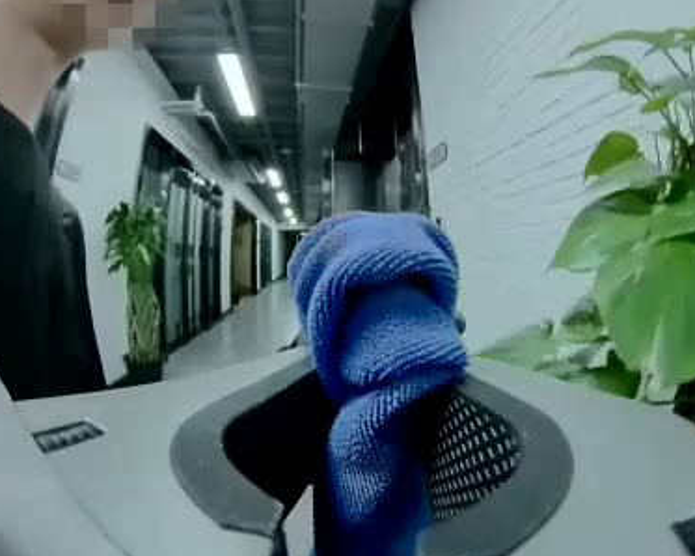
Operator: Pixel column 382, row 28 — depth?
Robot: 1.99 m
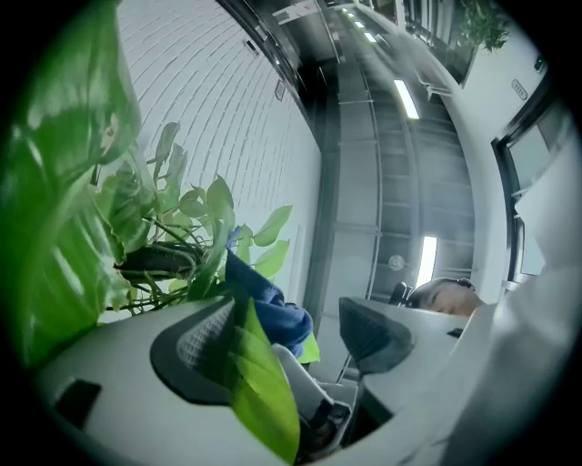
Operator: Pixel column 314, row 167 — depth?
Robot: 1.94 m
